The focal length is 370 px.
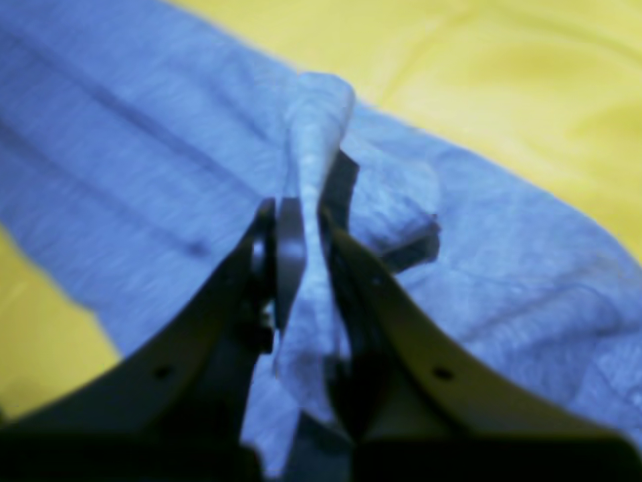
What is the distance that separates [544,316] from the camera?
0.577 feet

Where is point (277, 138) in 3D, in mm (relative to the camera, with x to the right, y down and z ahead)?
(-28, -64, 228)

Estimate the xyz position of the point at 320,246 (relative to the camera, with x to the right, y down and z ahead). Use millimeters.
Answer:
(0, 1, 98)

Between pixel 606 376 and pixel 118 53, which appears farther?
pixel 118 53

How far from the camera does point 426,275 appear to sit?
19.3 cm

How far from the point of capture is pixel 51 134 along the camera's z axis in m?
0.246

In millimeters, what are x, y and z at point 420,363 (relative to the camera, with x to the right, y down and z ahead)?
(16, 20, 61)

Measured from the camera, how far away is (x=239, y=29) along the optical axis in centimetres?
25.9

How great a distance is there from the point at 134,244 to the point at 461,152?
0.680 ft

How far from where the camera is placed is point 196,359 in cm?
5.9

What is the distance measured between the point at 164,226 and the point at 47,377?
0.115 metres

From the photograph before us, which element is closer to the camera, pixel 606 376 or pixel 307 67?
pixel 606 376

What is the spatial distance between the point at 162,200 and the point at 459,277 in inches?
7.14

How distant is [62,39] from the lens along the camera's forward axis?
0.263m

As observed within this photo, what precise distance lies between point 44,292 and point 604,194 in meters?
0.339

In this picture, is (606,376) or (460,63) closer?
(606,376)

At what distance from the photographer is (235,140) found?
9.06 inches

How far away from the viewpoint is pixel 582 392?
17.3cm

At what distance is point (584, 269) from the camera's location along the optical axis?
0.186 m

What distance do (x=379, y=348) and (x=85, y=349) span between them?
0.216 meters

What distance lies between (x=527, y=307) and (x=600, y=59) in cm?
16.6
